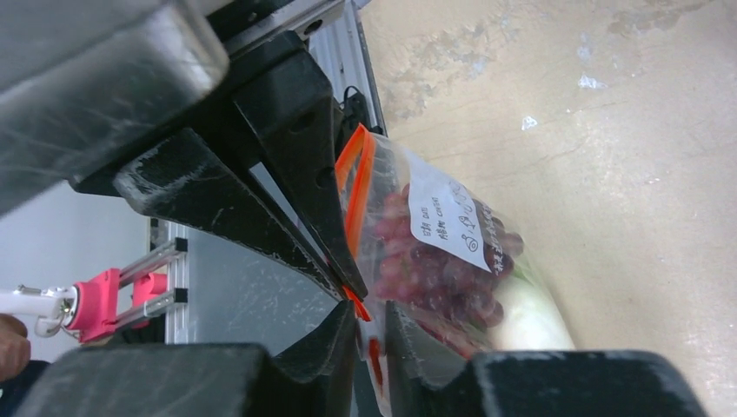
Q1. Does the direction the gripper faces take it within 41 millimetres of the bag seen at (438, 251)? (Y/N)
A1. N

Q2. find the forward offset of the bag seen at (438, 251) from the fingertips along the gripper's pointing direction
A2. 7.6 centimetres

